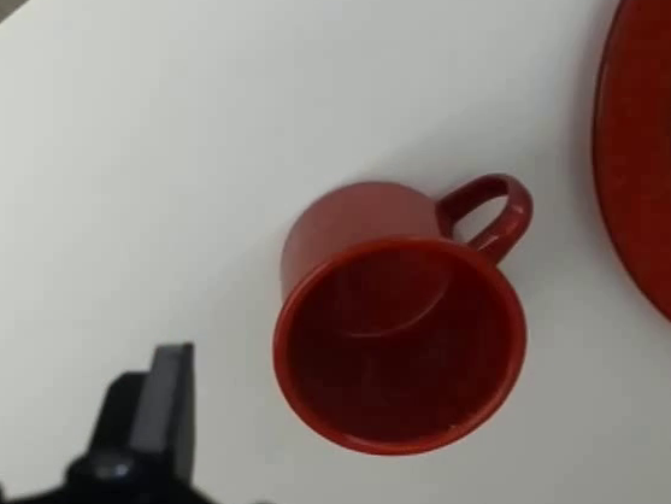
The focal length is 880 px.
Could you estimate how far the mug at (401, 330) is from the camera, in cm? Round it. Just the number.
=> 40
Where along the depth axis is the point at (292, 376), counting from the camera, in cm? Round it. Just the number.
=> 32
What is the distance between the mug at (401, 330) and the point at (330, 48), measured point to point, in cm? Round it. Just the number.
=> 13
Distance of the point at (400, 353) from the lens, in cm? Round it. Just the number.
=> 38
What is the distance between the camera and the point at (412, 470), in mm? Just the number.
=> 440
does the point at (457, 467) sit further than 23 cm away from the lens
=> yes
